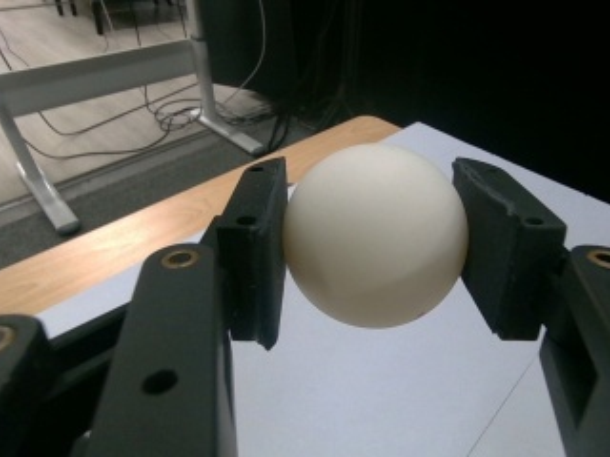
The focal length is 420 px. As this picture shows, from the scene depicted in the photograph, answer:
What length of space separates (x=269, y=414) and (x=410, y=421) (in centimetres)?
9.4

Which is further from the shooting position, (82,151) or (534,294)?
(82,151)

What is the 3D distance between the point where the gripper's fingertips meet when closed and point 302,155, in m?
0.486

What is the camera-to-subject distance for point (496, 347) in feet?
1.021

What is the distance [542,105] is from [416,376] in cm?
110.7

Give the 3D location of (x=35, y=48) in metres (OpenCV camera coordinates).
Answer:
(-1.802, -1.213, 2.940)

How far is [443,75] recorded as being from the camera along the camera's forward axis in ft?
4.452

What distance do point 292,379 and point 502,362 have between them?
15.8 cm

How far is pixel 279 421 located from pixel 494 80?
4.100ft

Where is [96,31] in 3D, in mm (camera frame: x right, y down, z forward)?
(-1598, -1523, 3328)

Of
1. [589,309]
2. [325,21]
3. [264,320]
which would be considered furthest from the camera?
[325,21]

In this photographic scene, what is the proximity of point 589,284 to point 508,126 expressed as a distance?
1340mm

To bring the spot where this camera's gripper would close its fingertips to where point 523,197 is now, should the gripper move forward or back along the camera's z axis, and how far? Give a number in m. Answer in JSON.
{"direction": "back", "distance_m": 0.020}

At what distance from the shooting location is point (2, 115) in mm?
1486

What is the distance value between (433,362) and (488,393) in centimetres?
4.3

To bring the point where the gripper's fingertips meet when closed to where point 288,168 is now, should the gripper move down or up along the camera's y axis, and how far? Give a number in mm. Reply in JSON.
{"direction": "up", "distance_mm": 75}

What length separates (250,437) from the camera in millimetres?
264

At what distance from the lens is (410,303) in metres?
0.094

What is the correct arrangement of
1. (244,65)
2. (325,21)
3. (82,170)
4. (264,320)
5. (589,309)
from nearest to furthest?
(589,309)
(264,320)
(325,21)
(82,170)
(244,65)

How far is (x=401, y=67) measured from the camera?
1491 mm

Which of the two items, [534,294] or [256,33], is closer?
[534,294]

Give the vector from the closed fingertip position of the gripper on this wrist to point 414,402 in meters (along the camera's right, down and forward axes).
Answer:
(0.061, 0.125, 0.172)

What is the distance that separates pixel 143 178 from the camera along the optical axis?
174.6 cm

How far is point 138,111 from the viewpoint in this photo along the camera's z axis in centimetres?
223.0

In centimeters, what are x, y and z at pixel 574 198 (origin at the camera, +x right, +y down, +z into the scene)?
(32.2, -3.5, 46.4)

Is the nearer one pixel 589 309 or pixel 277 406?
pixel 589 309

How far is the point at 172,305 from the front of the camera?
0.219 ft
